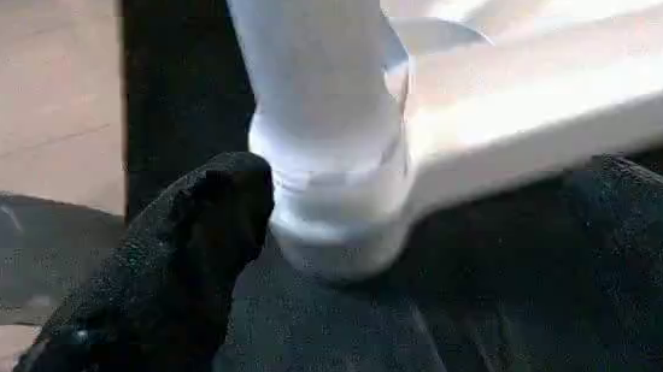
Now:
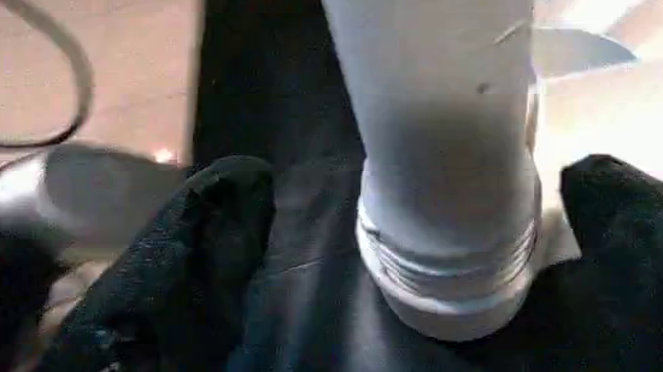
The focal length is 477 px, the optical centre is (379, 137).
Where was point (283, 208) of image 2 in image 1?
hidden
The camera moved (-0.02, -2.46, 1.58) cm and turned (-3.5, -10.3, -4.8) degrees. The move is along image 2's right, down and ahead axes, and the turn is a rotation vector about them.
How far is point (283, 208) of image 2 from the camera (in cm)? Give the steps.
Same point in image 1: hidden, so can't triangulate
Depth ~ 22.7 cm
